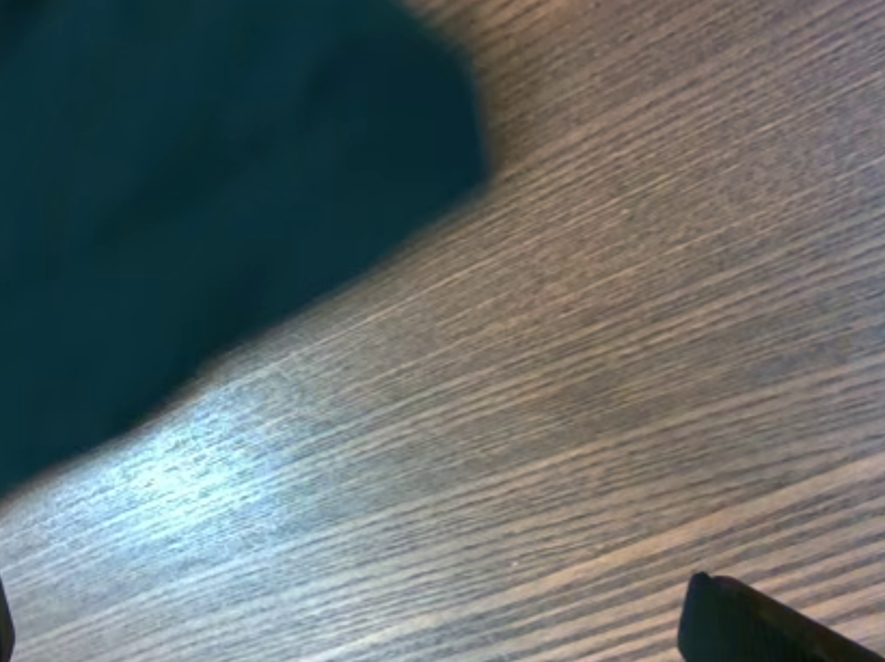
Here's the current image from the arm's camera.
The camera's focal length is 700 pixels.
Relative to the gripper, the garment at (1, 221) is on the left.
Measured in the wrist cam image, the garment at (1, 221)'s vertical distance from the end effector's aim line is 16 mm up.
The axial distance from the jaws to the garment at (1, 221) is 145 mm.
